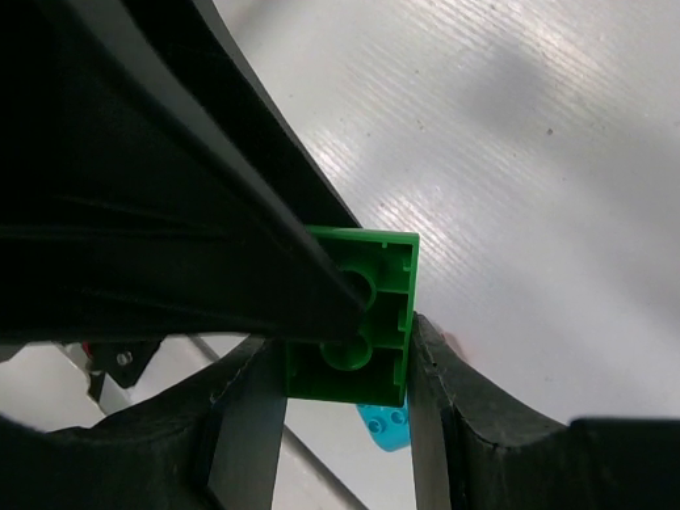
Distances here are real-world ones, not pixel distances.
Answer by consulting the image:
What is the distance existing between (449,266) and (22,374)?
472 millimetres

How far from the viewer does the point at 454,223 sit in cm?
31.5

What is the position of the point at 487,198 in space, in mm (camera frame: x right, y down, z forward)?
(88, -34, 304)

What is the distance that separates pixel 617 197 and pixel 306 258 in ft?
0.766

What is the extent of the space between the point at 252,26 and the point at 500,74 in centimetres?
17.6

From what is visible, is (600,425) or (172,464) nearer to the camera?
(600,425)

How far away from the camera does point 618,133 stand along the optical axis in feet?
0.877

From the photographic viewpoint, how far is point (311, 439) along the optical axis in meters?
0.387

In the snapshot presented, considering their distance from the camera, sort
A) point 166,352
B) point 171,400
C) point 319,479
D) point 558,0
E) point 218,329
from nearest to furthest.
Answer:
point 171,400 → point 218,329 → point 558,0 → point 319,479 → point 166,352

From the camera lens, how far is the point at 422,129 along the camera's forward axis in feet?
1.037

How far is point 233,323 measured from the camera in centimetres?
11.1

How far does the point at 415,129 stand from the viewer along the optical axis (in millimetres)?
318

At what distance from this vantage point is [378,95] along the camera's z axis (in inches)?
12.82

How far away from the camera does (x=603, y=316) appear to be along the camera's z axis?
0.284m

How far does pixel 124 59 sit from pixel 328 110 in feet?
0.902

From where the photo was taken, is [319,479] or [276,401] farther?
[319,479]

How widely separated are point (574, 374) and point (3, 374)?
1.857 feet

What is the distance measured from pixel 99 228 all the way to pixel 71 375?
1.599 ft

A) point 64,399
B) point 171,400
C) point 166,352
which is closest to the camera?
point 171,400

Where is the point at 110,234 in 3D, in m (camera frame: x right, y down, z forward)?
(-0.042, -0.004, 0.095)

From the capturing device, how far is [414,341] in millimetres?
120

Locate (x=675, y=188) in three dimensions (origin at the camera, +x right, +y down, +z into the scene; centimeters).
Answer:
(17.5, -3.5, 25.9)

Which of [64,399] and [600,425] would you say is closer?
[600,425]
